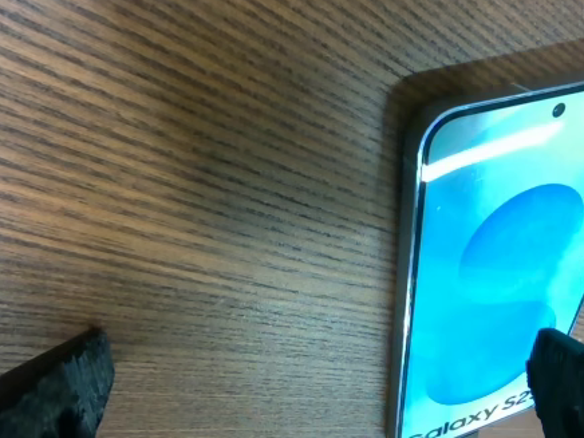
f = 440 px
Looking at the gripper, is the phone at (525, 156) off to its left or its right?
right

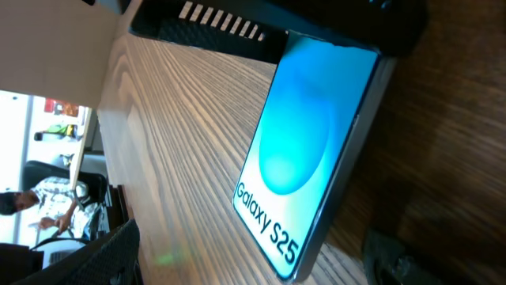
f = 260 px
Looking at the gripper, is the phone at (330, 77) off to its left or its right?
right

